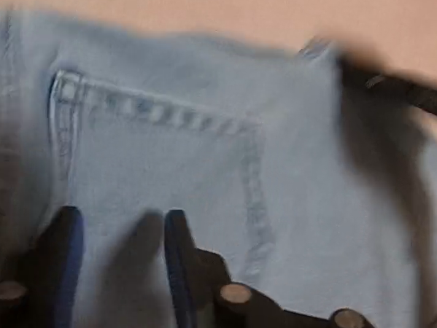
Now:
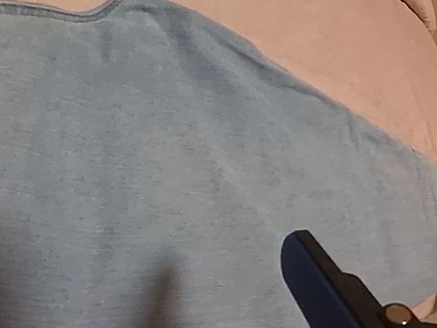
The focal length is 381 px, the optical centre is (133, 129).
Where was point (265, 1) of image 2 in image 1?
[408, 41]
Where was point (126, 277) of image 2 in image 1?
hidden
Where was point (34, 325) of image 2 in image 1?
out of view
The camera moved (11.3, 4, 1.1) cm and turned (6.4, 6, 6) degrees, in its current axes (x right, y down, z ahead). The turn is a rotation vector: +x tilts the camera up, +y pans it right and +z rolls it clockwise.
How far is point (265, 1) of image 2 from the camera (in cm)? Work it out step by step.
In image 1: (408, 41)
Lens distortion: too large to triangulate
Estimated depth ≈ 33.2 cm
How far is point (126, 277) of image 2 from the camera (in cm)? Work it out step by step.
In image 1: hidden, so can't triangulate
Estimated depth ≈ 15.6 cm
